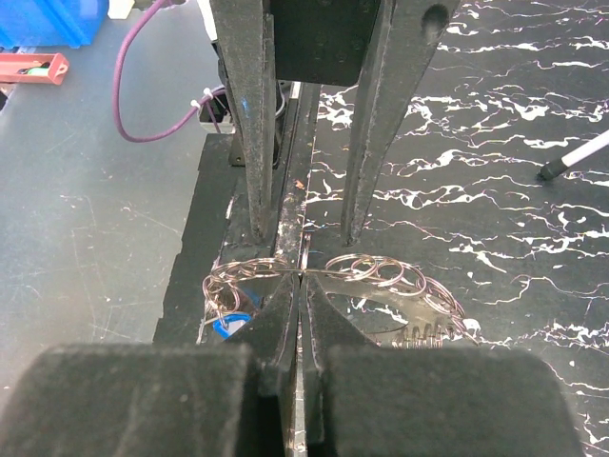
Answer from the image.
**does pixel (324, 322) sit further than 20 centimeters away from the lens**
nope

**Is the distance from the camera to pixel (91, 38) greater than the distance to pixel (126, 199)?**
yep

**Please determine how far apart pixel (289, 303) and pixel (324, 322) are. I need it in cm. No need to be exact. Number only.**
2

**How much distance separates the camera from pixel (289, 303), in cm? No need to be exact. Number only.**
11

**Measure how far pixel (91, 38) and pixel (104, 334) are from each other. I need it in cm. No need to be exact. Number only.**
55

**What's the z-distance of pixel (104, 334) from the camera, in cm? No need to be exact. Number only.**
43

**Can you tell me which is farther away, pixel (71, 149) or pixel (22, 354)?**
pixel (71, 149)

